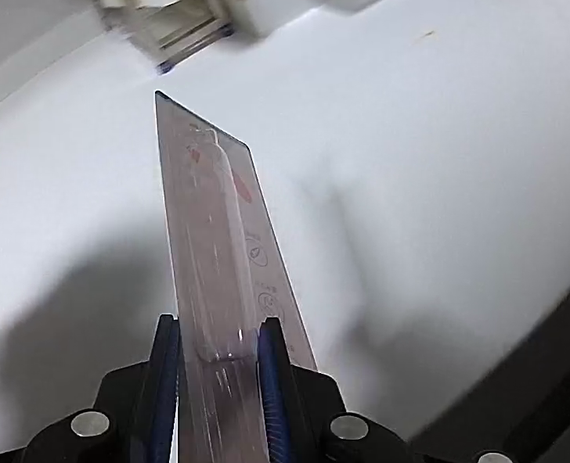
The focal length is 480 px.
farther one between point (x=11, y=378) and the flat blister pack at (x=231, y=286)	point (x=11, y=378)
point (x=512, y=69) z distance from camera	11.2 inches
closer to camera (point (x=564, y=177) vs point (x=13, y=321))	point (x=564, y=177)
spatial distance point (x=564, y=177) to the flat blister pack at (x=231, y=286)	7.4 inches
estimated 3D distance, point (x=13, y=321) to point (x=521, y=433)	11.0 inches
